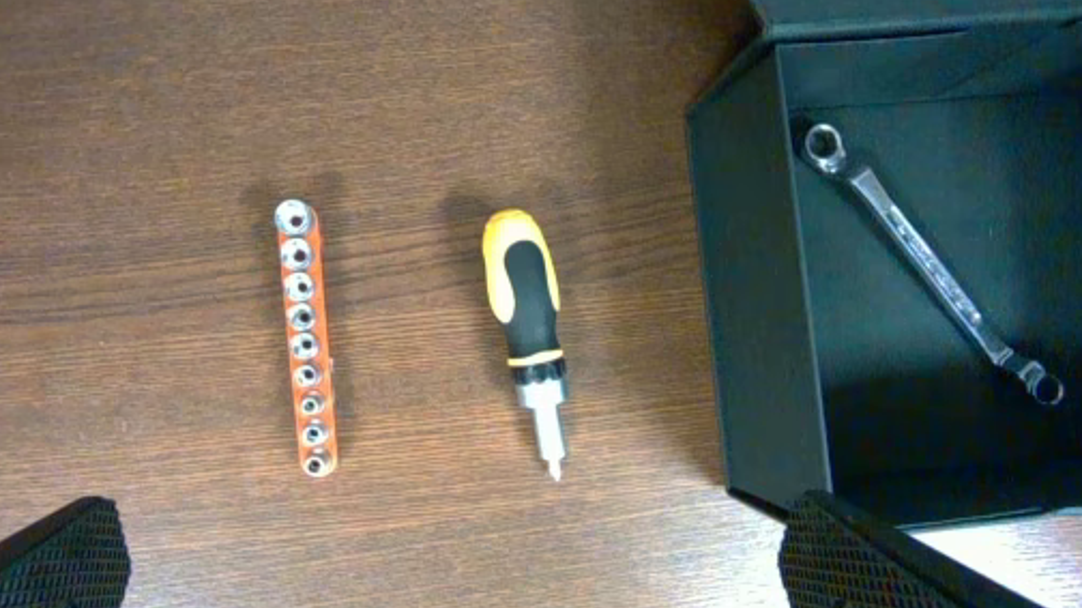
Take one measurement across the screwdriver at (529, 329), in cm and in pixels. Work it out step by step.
Actual size ~ 12.2 cm
Edge pixels: (508, 212), (557, 480)
Size in the image = sqrt((557 - 508)**2 + (480 - 212)**2) = 272 px
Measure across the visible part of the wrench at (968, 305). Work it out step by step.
Actual size ~ 16.9 cm
Edge pixels: (808, 132), (1057, 401)
Size in the image = sqrt((1057 - 808)**2 + (401 - 132)**2) = 367 px
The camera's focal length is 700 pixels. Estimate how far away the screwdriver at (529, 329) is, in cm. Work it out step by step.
Depth = focal length * actual size / size in the image = 700 * 12.2 / 272 = 31.4 cm
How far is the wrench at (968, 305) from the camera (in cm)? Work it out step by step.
Depth = focal length * actual size / size in the image = 700 * 16.9 / 367 = 32.2 cm
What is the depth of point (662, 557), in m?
0.316
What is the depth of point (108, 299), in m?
0.316
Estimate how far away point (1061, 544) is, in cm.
32.3
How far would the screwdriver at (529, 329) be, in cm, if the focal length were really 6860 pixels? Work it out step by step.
Depth = focal length * actual size / size in the image = 6860 * 12.2 / 272 = 307.7 cm
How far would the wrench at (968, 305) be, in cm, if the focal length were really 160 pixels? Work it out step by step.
Depth = focal length * actual size / size in the image = 160 * 16.9 / 367 = 7.4 cm
